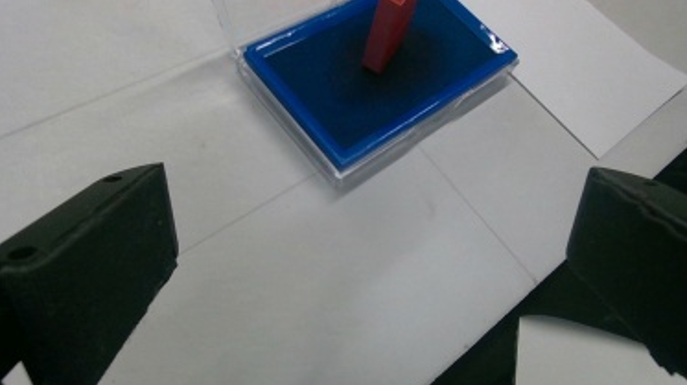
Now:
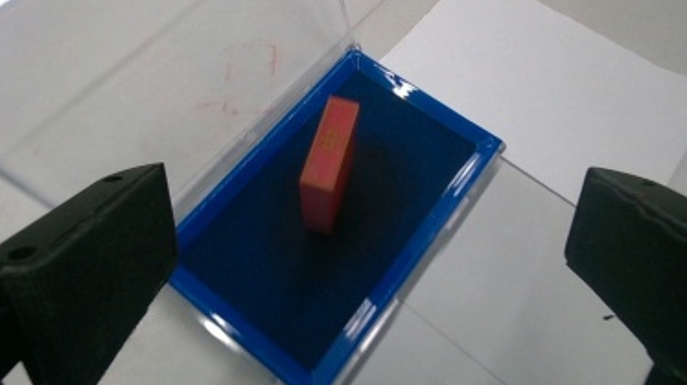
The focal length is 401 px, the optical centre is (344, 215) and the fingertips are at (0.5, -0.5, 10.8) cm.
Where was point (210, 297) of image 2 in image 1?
[282, 86]
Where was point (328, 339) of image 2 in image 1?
[361, 135]
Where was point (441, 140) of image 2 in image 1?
[471, 43]
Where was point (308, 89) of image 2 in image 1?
out of view
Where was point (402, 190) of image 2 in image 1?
[435, 64]
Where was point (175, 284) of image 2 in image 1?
[260, 71]
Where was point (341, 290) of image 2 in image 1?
[377, 109]
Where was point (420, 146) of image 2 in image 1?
[455, 42]
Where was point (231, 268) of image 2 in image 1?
[301, 74]
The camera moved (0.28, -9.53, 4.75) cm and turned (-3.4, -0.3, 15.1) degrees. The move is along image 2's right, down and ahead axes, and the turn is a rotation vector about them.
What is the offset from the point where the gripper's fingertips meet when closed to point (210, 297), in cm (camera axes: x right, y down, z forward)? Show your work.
Same point in image 1: (282, 86)
Lens distortion: small
With the camera's turn undone = (282, 86) rotated by (3.4, 0.3, -15.1) degrees = (248, 81)
Parallax in y = 81 − 297 = -216 px
Pixels from centre = 81 − 215 = -134 px
Depth = (focal length × move down − pixels from centre × move ahead) / parallax = (401 × (-9.53) − (-134) × 4.75) / (-216) = (-3821.53 − (-636.5)) / (-216) = -3185.03 / (-216) = 14.7 cm
Right of the camera = (x − centre x) × depth / focal length = (210 − 344) × 14.7 / 401 = -4.9 cm
Down from the camera = (y − centre y) × depth / focal length = (297 − 215) × 14.7 / 401 = 3.0 cm
Offset = (right, down, depth) − fingertips = (-4.9, 3.0, 14.7) − (0.5, -0.5, 10.8) = (-5.4, 3.5, 3.9) cm
Between the fingers? no
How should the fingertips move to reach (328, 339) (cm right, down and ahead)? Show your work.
Same point in image 1: (361, 135)
Lens distortion: small
With the camera's turn undone = (361, 135) rotated by (3.4, 0.3, -15.1) degrees = (338, 108)
Parallax in y = 108 − 339 = -231 px
Pixels from centre = 108 − 215 = -107 px
Depth = (focal length × move down − pixels from centre × move ahead) / parallax = (401 × (-9.53) − (-107) × 4.75) / (-231) = (-3821.53 − (-508.25)) / (-231) = -3313.28 / (-231) = 14.3 cm
Right of the camera = (x − centre x) × depth / focal length = (328 − 344) × 14.3 / 401 = -0.6 cm
Down from the camera = (y − centre y) × depth / focal length = (339 − 215) × 14.3 / 401 = 4.4 cm
Offset = (right, down, depth) − fingertips = (-0.6, 4.4, 14.3) − (0.5, -0.5, 10.8) = (-1.1, 4.9, 3.5) cm
Between the fingers? no
